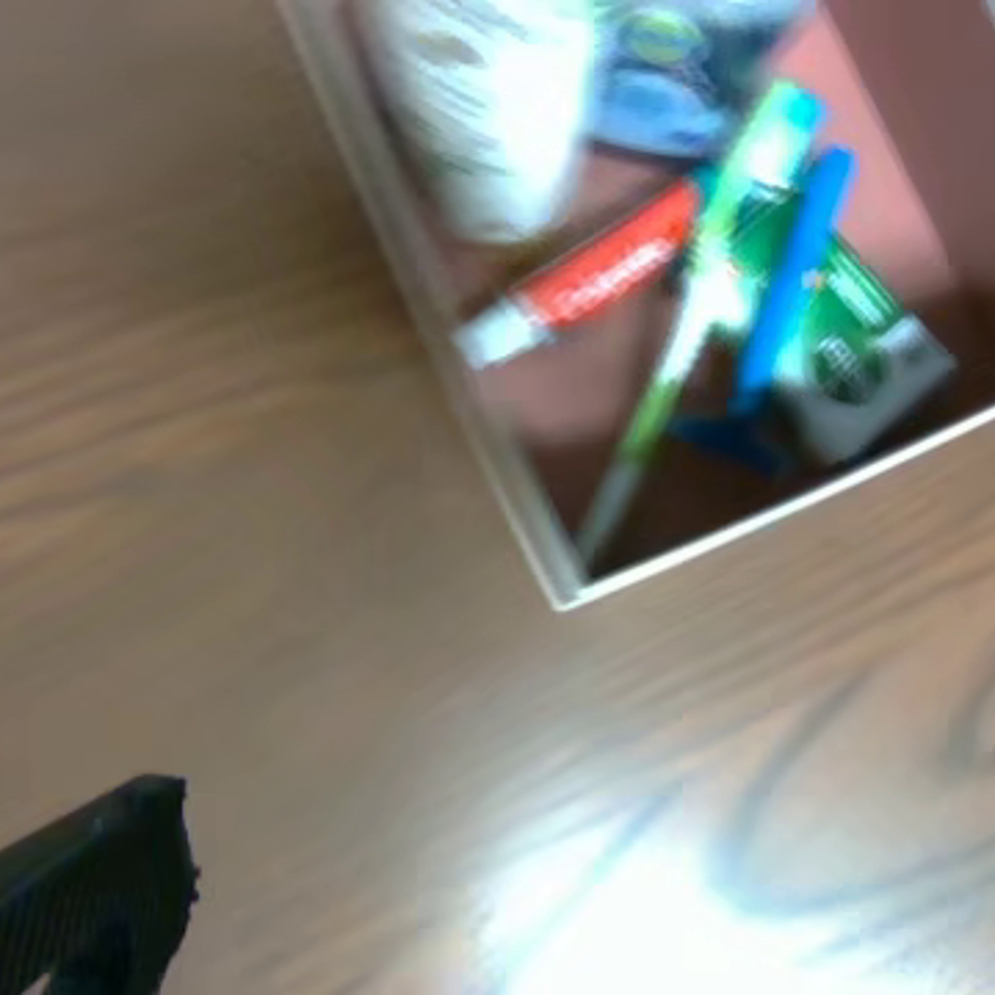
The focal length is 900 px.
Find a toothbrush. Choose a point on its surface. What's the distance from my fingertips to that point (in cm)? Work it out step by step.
Where the fingertips would meet: pixel (592, 817), depth ≈ 9.5 cm
Toothbrush: pixel (789, 111), depth ≈ 29.1 cm
Forward = object depth - fingertip depth = 29.1 - 9.5 = 19.6 cm
Right of the fingertips ≈ 6.2 cm
Down from the fingertips ≈ -16.0 cm
Straight-line distance = √(forward² + right² + down²) = √(19.6² + 6.2² + (-16.0)²) = 26.0 cm
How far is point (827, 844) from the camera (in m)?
0.321
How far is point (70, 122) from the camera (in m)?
0.324
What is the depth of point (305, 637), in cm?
31.4
